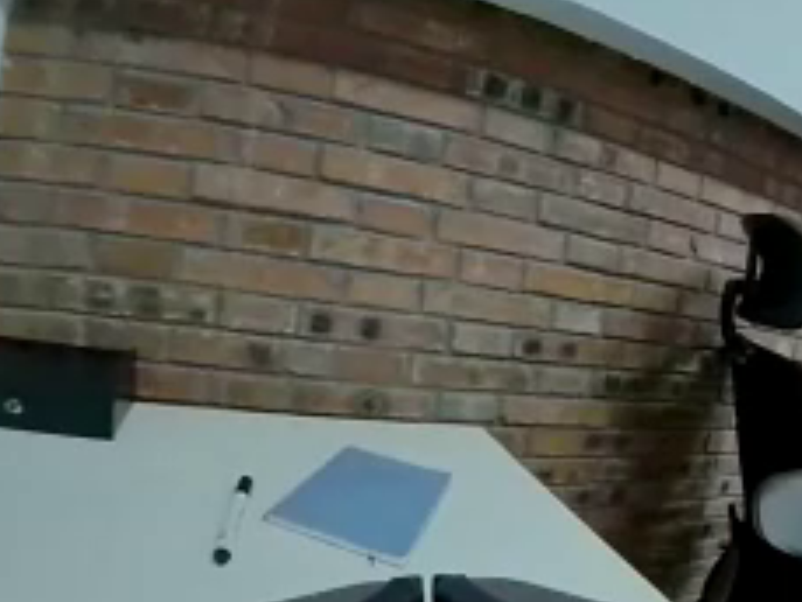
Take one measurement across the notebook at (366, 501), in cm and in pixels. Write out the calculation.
True span ≈ 14.9 cm
Edge pixels: (306, 483), (430, 520)
Span in the image = √((430 − 306)² + (520 − 483)²) = 129 px
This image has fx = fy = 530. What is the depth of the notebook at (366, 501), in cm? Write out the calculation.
Distance from the camera = focal length × true span / span in the image = 530 × 14.9 / 129 = 61.2 cm
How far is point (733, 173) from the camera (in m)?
0.993
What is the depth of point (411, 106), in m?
0.773
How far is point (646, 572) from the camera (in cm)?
113.2
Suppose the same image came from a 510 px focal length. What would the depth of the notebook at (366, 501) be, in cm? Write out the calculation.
Distance from the camera = focal length × true span / span in the image = 510 × 14.9 / 129 = 58.9 cm
